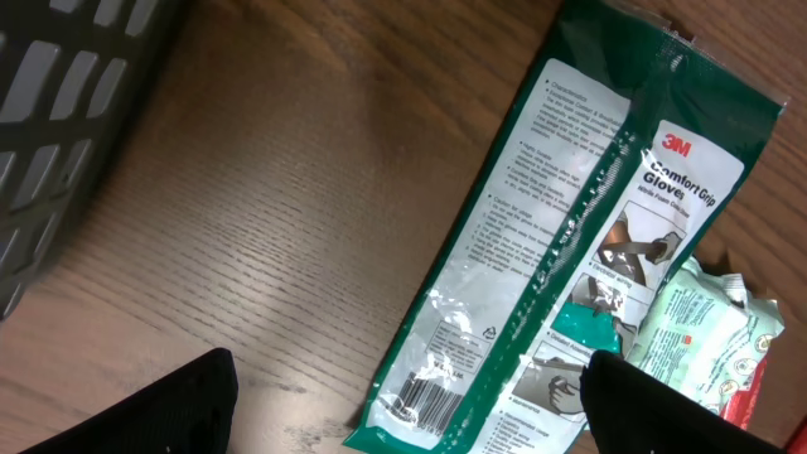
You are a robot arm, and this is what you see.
Input: will need to grip the printed barcode, how wide is it
a. 1.0 cm
b. 1.8 cm
c. 6.6 cm
d. 3.5 cm
Output: d.
